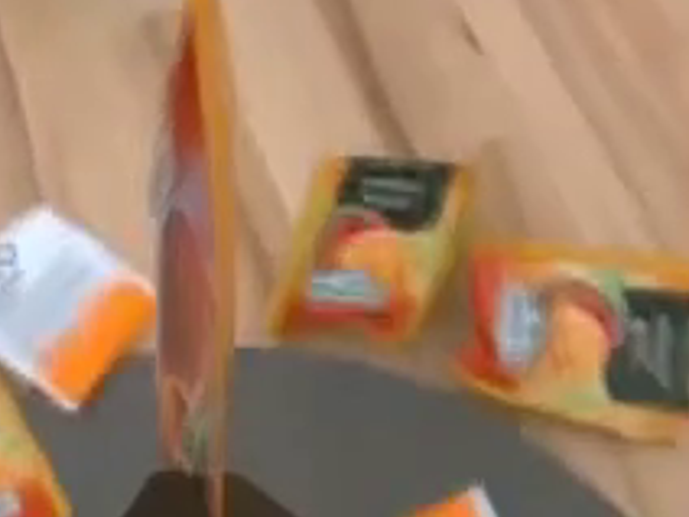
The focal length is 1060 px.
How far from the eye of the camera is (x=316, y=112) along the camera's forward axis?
17.30 inches

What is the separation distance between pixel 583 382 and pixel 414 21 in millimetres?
165

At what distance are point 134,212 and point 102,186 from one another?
2.1 centimetres

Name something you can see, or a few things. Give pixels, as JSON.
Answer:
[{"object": "orange-red tea sachet", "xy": [193, 238]}]

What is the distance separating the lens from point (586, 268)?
392 mm

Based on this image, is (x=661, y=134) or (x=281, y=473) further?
(x=661, y=134)

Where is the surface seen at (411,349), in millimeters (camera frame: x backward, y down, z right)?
(-389, 33, 21)

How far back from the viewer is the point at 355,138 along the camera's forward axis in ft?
1.416

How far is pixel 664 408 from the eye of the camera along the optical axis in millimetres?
369

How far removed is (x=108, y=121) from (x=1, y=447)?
15.1 centimetres

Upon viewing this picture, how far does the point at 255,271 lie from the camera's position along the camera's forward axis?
0.412 metres

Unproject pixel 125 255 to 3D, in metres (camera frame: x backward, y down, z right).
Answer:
(-0.423, -0.002, -0.090)

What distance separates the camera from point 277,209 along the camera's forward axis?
42.3cm

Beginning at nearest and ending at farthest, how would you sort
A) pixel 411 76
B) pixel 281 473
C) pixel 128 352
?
pixel 281 473 → pixel 128 352 → pixel 411 76

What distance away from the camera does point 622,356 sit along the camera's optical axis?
37.7 cm

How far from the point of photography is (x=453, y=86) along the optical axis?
43.5cm

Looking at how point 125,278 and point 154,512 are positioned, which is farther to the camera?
point 125,278

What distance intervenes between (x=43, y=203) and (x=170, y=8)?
106 mm
